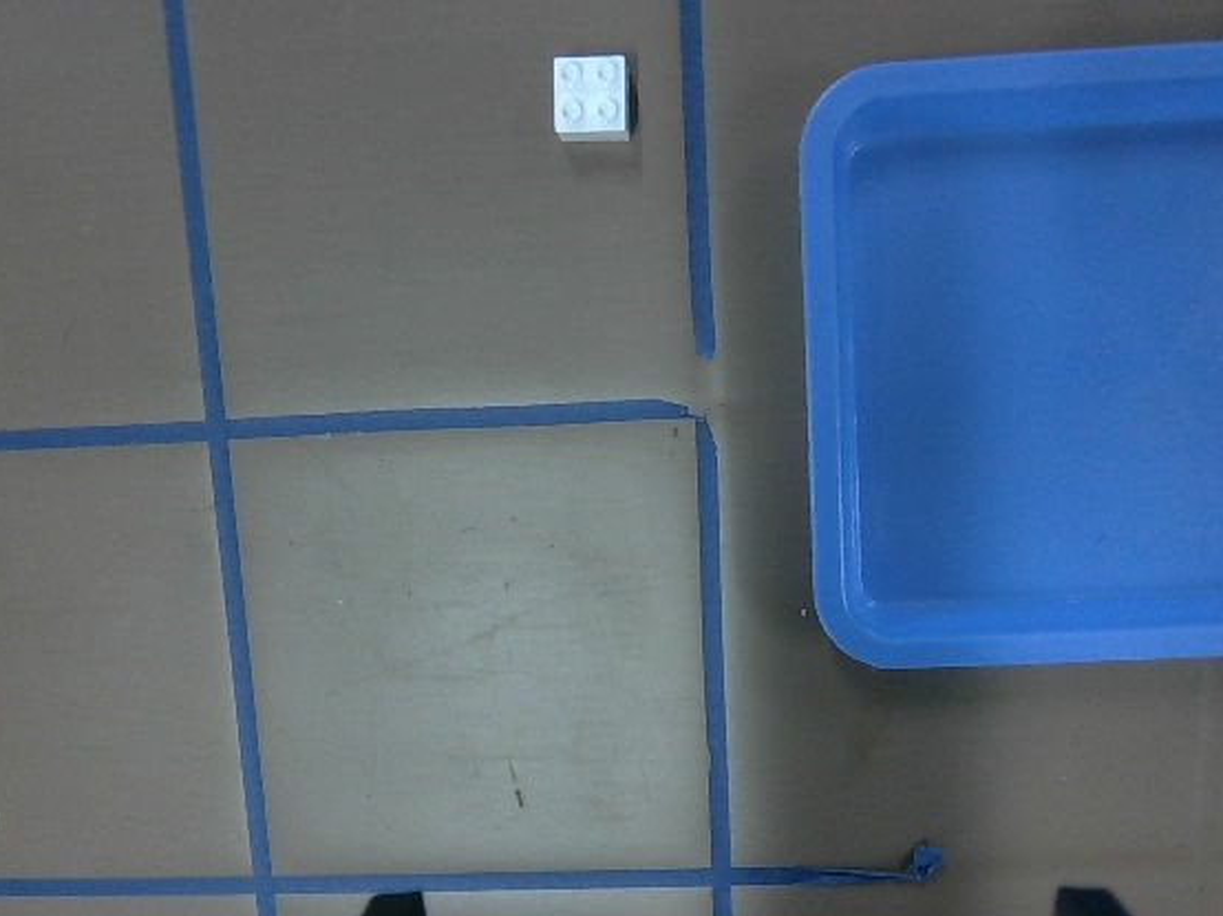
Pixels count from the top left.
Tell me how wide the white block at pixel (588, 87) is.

roughly 33 mm

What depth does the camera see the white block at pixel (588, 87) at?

roughly 464 mm

